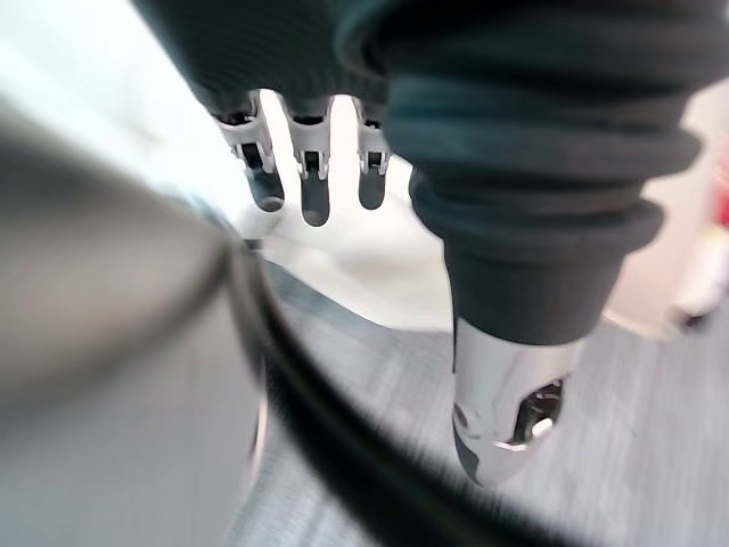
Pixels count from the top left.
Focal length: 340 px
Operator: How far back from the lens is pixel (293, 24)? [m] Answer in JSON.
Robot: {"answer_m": 0.058}
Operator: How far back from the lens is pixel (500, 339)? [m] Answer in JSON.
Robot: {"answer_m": 0.068}
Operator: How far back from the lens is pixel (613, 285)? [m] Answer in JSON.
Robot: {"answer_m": 0.061}
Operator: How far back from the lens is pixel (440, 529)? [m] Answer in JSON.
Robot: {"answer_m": 0.083}
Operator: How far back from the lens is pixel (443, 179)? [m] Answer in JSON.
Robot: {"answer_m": 0.057}
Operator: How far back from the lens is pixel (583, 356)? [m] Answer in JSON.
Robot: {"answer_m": 0.866}
